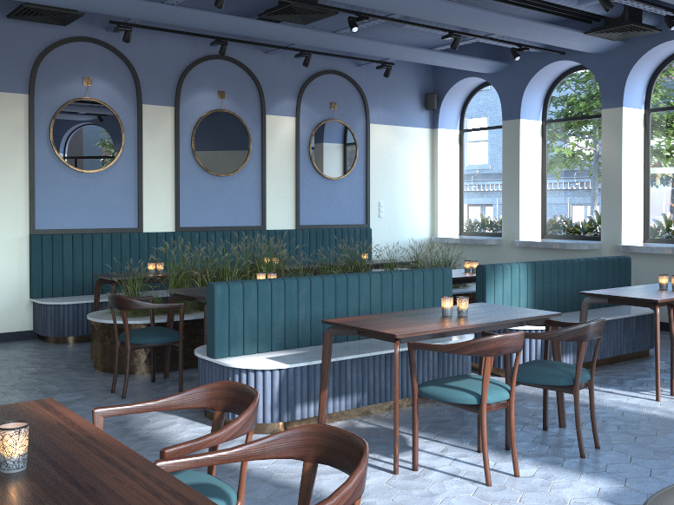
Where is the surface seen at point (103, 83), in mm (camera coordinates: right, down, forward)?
(-2693, -1951, 8833)

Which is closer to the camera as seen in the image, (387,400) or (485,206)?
(387,400)

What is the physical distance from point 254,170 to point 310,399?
5.52m

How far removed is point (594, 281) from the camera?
7.55 meters

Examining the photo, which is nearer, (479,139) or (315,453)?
(315,453)

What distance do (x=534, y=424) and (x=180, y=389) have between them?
2653 mm

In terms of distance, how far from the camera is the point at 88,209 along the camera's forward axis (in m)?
8.80

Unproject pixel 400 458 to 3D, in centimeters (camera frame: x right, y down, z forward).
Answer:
(37, 118, 448)

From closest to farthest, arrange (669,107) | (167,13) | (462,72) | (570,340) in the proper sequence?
(570,340), (167,13), (669,107), (462,72)

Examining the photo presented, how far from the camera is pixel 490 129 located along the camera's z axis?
11714mm

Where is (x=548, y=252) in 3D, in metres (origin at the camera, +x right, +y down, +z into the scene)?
(2.84, 0.00, 10.34)

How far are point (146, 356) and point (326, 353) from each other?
253 cm

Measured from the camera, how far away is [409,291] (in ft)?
19.9

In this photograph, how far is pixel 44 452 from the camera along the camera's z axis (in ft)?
7.19

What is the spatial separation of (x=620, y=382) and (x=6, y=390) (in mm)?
4965

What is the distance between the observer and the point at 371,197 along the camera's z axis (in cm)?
1131

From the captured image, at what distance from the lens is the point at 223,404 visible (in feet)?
9.58

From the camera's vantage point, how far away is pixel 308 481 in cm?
233

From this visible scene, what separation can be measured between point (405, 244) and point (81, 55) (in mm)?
5439

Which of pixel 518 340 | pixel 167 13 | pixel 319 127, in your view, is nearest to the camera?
pixel 518 340

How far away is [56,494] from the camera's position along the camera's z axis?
6.15ft

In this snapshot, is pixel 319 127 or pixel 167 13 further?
pixel 319 127

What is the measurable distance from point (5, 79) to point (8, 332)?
272 cm
